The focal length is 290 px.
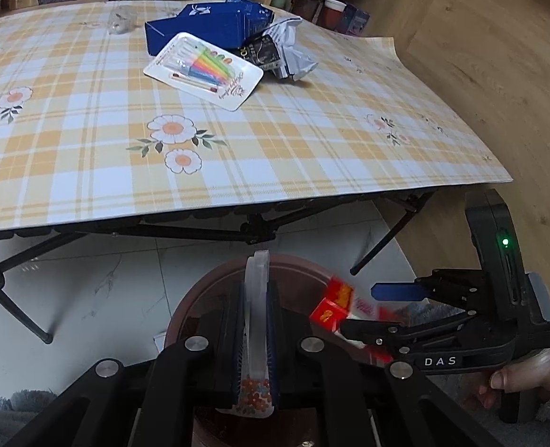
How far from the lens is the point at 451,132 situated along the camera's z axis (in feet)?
1.619

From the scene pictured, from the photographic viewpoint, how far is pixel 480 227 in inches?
5.45

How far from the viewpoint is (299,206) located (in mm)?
222

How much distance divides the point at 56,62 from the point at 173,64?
5.85 inches

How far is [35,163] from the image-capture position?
148 millimetres

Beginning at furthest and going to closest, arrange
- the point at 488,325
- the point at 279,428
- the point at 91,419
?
the point at 279,428 → the point at 488,325 → the point at 91,419

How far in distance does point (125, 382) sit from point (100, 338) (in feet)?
1.921

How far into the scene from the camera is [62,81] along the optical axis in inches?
8.12

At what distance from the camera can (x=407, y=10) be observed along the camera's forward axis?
2.184 feet

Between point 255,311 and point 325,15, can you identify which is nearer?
point 255,311

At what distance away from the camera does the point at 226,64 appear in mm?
265

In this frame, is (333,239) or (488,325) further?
(333,239)

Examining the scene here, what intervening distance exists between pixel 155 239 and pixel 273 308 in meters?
0.662

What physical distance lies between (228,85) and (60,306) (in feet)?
1.917

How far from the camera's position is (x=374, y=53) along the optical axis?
0.699 meters

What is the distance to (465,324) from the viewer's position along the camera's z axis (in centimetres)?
15.6

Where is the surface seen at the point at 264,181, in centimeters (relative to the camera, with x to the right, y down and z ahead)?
(-0.7, -3.0, 21.2)

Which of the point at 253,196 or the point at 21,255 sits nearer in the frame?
the point at 253,196

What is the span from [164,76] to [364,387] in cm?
29.6

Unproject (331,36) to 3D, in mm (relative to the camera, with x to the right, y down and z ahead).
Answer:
(156, -479, 629)

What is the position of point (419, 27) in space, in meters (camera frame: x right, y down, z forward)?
(0.504, -0.646, 0.724)

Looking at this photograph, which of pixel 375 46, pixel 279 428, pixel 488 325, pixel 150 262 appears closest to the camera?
pixel 488 325

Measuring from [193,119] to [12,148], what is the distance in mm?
156
